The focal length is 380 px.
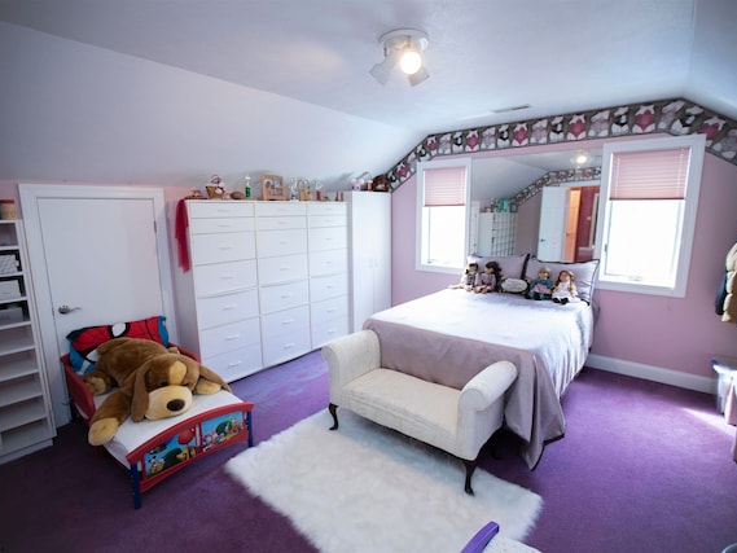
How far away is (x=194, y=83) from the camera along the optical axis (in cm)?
263

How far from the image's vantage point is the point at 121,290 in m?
3.23

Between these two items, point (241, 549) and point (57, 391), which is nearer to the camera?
point (241, 549)

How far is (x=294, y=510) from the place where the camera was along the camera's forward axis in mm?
2078

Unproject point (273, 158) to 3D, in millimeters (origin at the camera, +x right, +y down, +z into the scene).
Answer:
(-946, -1176, 3751)

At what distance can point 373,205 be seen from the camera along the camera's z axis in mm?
4892

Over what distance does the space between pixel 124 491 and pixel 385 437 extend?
1.67m

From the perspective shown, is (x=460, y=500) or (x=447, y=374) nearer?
(x=460, y=500)

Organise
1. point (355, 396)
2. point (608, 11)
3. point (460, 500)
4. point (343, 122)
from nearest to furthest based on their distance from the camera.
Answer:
point (608, 11) < point (460, 500) < point (355, 396) < point (343, 122)

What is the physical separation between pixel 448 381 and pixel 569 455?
913 mm

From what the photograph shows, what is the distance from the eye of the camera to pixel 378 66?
7.07 ft

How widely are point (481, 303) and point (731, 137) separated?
237 centimetres

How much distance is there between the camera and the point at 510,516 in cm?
205

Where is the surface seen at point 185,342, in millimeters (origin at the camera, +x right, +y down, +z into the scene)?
(-1779, 643, 3642)

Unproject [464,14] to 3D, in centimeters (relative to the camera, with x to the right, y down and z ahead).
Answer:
(47, -128, 185)

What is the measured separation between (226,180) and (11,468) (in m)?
2.72

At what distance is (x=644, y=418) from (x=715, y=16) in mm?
2686

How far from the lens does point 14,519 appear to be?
2.04m

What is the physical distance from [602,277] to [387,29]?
3.16 metres

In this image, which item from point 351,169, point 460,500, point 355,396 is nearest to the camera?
point 460,500

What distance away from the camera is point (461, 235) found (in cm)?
476

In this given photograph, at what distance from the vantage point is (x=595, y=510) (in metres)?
2.10

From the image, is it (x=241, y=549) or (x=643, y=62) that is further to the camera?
(x=643, y=62)
